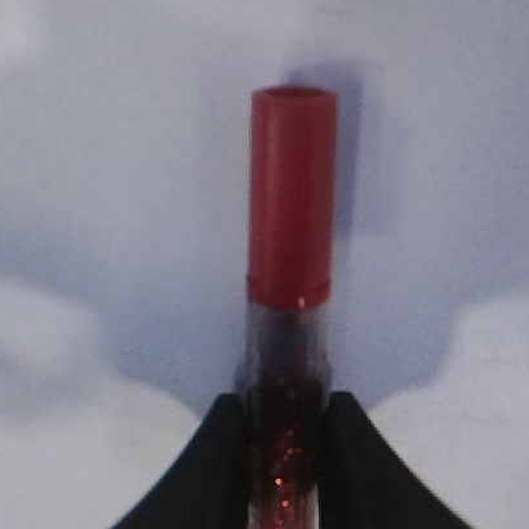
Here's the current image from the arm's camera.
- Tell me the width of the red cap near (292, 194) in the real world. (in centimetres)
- Around 1.3 cm, I'd say.
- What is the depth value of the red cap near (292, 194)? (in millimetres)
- Approximately 93 mm.
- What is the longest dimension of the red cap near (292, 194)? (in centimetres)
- 3.4 cm, roughly.
